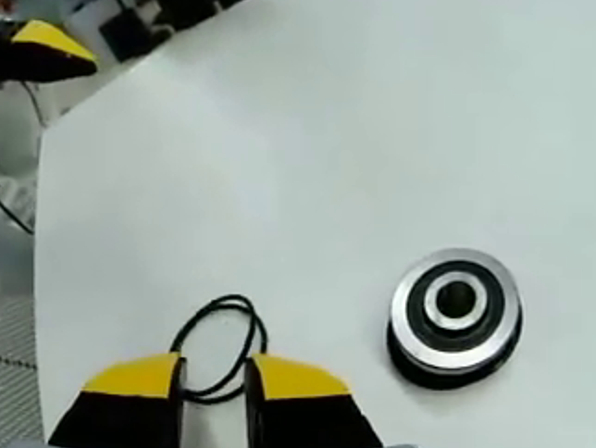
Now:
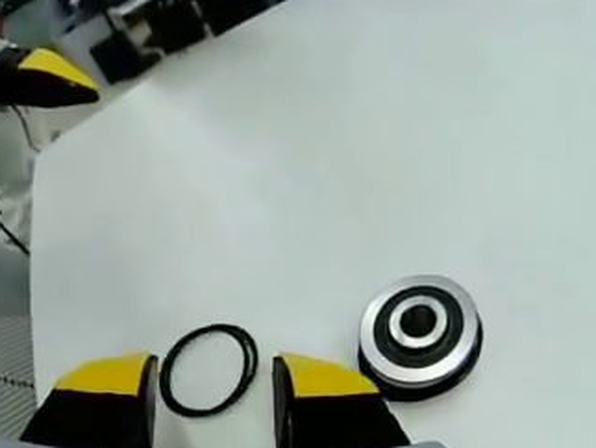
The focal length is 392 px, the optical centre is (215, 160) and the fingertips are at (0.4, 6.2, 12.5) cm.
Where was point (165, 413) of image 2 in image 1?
[189, 408]
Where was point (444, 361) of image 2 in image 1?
[484, 345]
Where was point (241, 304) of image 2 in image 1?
[256, 280]
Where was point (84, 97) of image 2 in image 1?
[82, 69]
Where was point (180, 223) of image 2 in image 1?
[190, 196]
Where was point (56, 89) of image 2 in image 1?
[52, 62]
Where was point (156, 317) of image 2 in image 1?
[169, 297]
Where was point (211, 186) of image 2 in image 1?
[223, 157]
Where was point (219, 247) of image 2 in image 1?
[232, 220]
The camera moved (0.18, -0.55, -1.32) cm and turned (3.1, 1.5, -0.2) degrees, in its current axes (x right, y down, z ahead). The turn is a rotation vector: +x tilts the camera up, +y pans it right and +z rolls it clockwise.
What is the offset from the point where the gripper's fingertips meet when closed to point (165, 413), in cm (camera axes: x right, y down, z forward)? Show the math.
Match in image 1: (189, 408)
Lens distortion: too large to triangulate
Depth by eye ≈ 13.7 cm
Right of the camera ≈ -2.1 cm
Down from the camera ≈ 10.5 cm
Offset = (right, down, depth) - fingertips = (-2.1, 10.5, 13.7) - (0.4, 6.2, 12.5) = (-2.5, 4.3, 1.2) cm
Would the fingertips close on that exact spot? no
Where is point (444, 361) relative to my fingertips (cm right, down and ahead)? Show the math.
Match in image 1: (484, 345)
Lens distortion: too large to triangulate
Depth by eye ≈ 9.3 cm
Right of the camera ≈ 7.0 cm
Down from the camera ≈ 6.1 cm
Offset = (right, down, depth) - fingertips = (7.0, 6.1, 9.3) - (0.4, 6.2, 12.5) = (6.6, -0.1, -3.2) cm
Would the fingertips close on that exact spot? no
